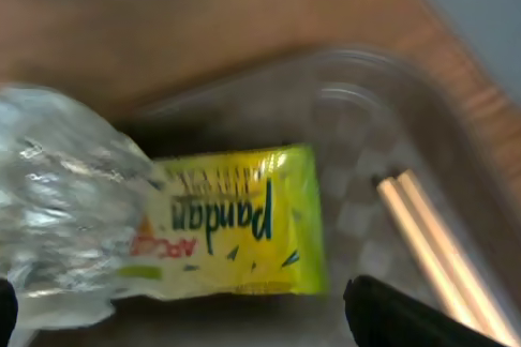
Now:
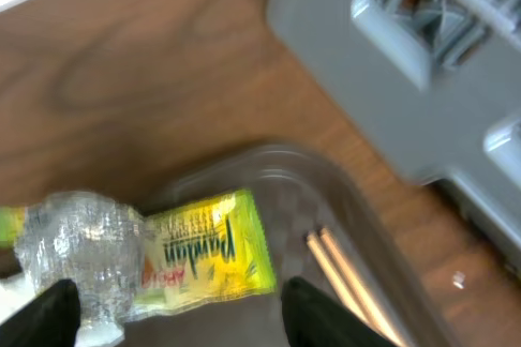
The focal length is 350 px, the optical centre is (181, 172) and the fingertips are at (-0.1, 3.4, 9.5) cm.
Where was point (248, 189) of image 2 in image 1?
[307, 143]
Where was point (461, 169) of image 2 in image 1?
out of view
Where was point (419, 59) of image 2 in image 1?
out of view
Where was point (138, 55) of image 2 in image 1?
out of view
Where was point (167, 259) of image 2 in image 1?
[174, 221]
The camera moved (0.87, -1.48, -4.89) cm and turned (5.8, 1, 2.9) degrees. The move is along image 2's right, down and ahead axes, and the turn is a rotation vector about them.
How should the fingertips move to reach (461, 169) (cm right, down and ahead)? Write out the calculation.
Match in image 1: out of view, so can't triangulate
Depth ≈ 18.1 cm
Right of the camera ≈ 14.7 cm
Down from the camera ≈ -0.2 cm
From the fingertips = (right, down, depth) - fingertips = (14.7, -0.2, 18.1) - (-0.1, 3.4, 9.5) = (14.8, -3.6, 8.6) cm
Between the fingers? no
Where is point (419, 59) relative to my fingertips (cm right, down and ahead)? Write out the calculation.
Match in image 1: out of view, so can't triangulate
Depth ≈ 17.6 cm
Right of the camera ≈ 12.1 cm
Down from the camera ≈ -5.8 cm
From the fingertips = (right, down, depth) - fingertips = (12.1, -5.8, 17.6) - (-0.1, 3.4, 9.5) = (12.2, -9.2, 8.1) cm
Between the fingers? no
